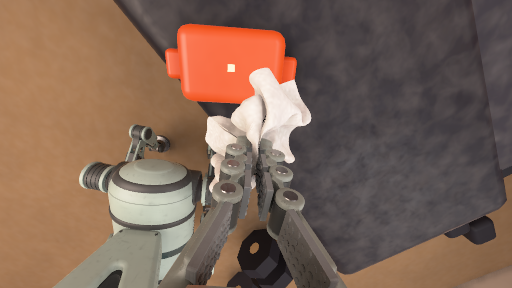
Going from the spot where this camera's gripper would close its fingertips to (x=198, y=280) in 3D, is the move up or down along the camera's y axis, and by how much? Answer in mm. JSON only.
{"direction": "down", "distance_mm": 32}

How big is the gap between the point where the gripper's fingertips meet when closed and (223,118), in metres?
0.060

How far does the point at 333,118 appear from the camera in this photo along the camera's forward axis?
16.39 inches

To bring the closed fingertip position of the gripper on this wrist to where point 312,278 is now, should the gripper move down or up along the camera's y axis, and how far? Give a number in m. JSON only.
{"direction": "down", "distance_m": 0.037}

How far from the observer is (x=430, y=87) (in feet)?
1.309

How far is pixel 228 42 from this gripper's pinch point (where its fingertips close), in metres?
0.244

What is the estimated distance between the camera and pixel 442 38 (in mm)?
363

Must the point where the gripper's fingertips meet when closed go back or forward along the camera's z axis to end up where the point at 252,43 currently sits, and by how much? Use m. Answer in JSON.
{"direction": "forward", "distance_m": 0.161}

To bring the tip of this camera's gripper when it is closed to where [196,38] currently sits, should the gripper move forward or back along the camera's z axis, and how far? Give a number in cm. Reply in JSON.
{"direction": "forward", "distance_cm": 15.5}

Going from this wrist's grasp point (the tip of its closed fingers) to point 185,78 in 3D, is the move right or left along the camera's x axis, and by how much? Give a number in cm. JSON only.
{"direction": "left", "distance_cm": 12.3}

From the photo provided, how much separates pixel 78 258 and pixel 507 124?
214.4 cm

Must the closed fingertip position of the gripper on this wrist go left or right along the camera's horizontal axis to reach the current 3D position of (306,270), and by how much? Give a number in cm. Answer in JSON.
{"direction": "right", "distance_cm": 2.1}

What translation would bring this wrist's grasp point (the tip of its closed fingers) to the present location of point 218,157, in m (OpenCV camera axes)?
(-0.038, 0.003, 0.049)

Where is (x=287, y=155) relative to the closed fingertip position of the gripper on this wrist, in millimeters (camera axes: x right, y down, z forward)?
(34, 1, 40)

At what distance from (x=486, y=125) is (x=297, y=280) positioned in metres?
0.651

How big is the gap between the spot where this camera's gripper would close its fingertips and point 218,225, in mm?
82

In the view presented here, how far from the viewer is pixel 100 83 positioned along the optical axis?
0.837 metres

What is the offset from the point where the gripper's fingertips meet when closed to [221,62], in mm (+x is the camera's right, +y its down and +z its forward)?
(-57, -151, 171)

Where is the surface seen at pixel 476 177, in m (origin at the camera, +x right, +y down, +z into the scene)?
(0.592, 0.090, 0.499)

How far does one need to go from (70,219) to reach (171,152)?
31.72 inches
